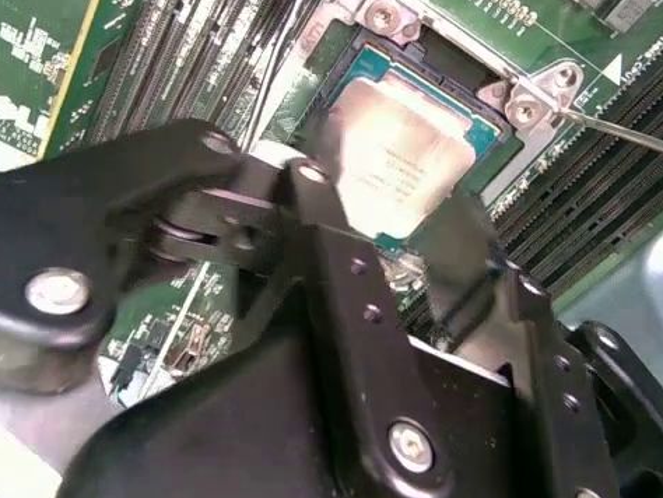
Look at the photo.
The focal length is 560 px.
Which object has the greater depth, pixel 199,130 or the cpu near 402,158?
That would be the cpu near 402,158.

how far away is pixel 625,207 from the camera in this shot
168 mm, roughly.

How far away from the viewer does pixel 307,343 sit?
Around 78 mm.

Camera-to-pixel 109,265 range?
It's 70 mm away.

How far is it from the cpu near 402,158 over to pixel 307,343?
Somewhere around 89 mm.

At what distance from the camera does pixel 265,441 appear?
Depth: 63 mm.

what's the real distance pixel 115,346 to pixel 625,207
194 mm

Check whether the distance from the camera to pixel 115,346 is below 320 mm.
Yes.

